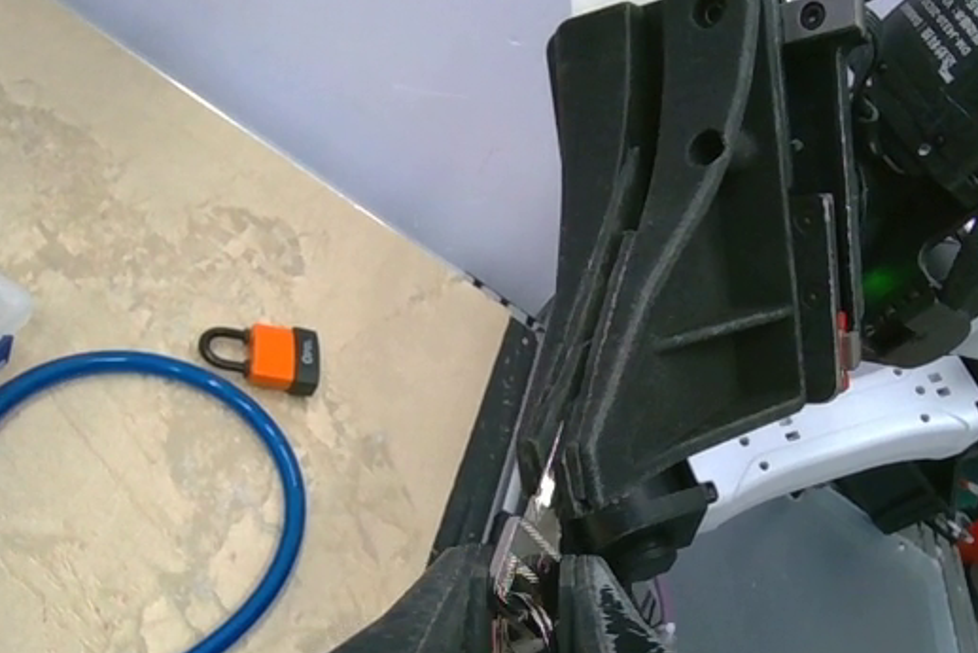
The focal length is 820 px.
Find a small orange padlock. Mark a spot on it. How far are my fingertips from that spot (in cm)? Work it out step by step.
Where the fingertips would meet: at (524, 568), depth ≈ 14.8 cm
Small orange padlock: at (280, 366), depth ≈ 51.5 cm
Ahead = object depth - fingertip depth = 51.5 - 14.8 = 36.7 cm
Right of the fingertips ≈ -17.5 cm
Down from the fingertips ≈ -6.8 cm
Distance = √(ahead² + right² + down²) = √(36.7² + (-17.5)² + (-6.8)²) = 41.2 cm
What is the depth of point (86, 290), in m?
0.481
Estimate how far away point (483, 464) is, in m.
0.600
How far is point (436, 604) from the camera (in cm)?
11.0
